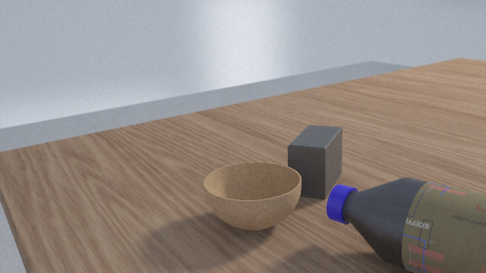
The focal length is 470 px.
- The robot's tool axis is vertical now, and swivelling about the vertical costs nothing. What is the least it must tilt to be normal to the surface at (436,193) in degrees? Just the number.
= 13
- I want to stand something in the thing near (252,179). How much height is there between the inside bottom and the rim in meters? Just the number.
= 0.036
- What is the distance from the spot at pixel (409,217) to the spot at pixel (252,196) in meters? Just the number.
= 0.173
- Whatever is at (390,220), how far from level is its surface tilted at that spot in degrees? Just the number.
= 63
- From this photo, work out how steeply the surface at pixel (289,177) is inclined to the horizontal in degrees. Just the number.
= 83
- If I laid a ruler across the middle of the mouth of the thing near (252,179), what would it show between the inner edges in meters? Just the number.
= 0.083
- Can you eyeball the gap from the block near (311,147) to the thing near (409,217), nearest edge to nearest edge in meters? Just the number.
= 0.059
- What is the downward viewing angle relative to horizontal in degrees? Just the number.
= 18
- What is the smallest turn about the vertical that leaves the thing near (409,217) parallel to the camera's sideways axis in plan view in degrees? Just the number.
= 41
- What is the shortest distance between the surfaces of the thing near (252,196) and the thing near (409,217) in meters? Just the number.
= 0.031
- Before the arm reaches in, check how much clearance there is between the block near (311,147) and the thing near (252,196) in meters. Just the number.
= 0.019
